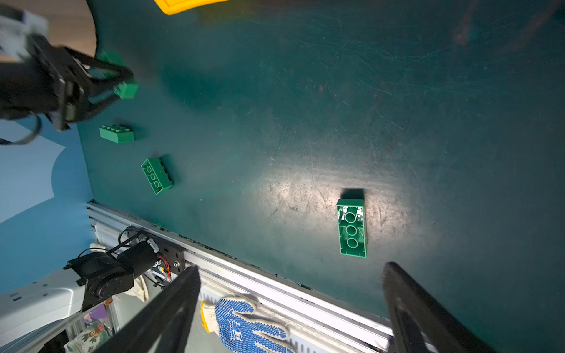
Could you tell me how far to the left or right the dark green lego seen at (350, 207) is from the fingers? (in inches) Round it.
3in to the right

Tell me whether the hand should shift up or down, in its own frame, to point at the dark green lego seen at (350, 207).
down

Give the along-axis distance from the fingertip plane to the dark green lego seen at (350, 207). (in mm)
131mm

